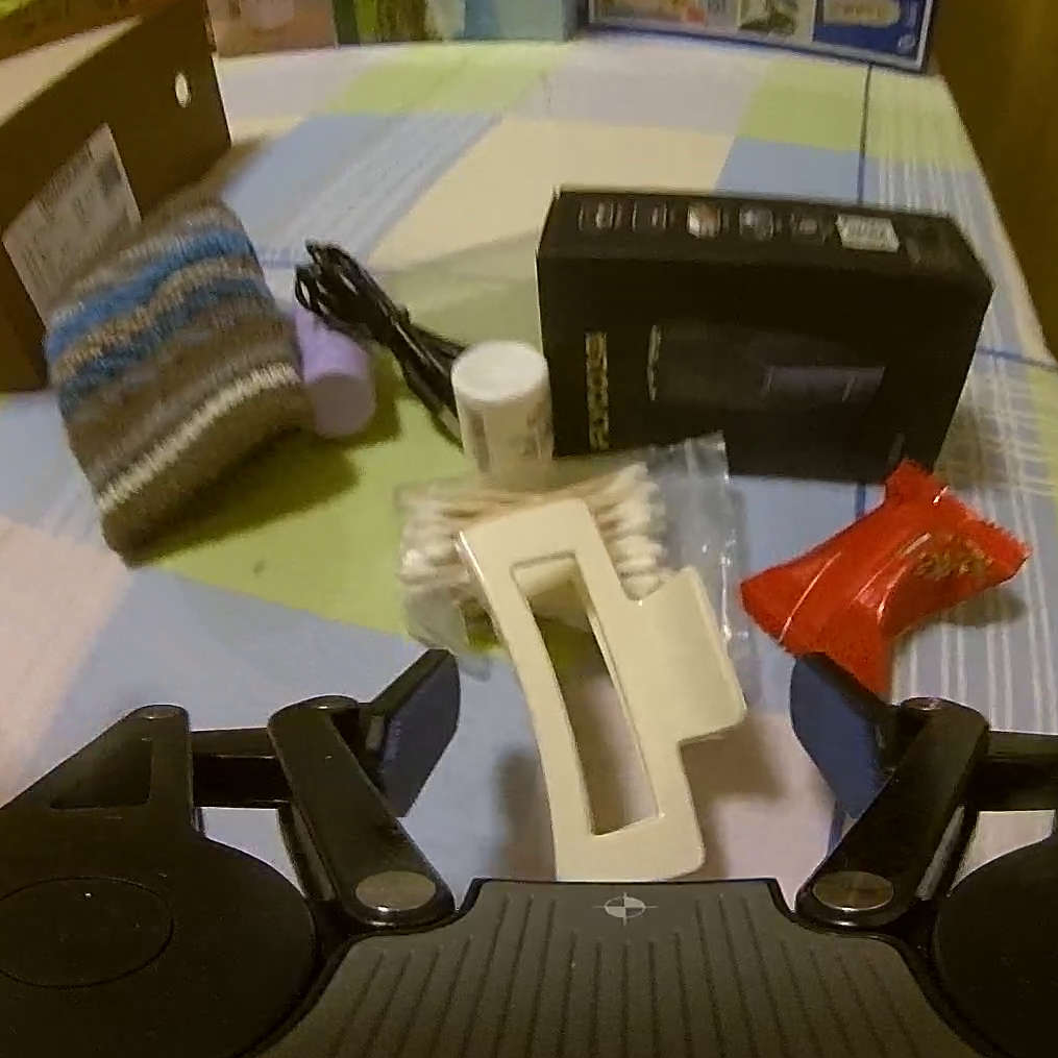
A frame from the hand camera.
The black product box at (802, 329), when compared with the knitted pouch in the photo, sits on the right.
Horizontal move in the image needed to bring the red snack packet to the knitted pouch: left.
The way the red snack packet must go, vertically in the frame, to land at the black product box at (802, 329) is up.
